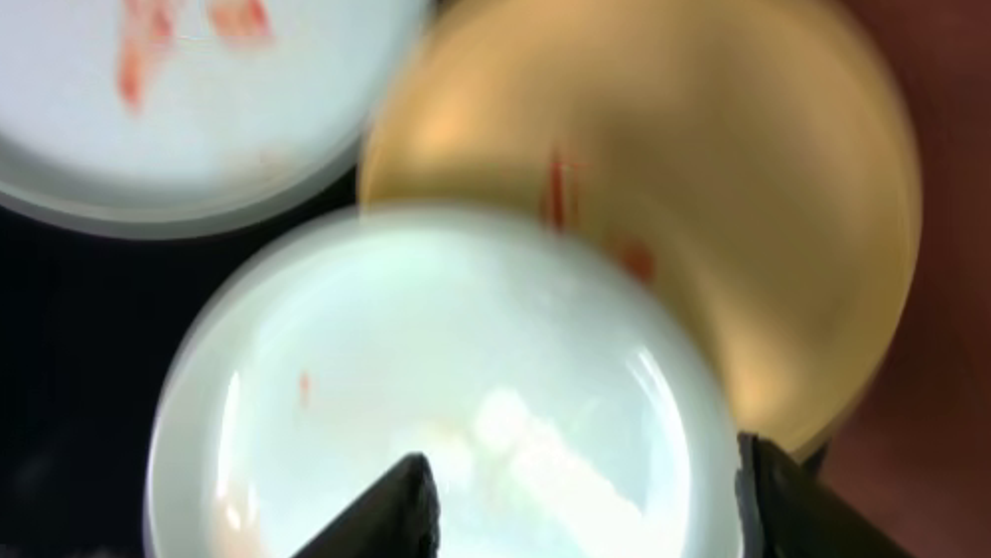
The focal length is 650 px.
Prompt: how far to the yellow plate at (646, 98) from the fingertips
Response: 17.2 cm.

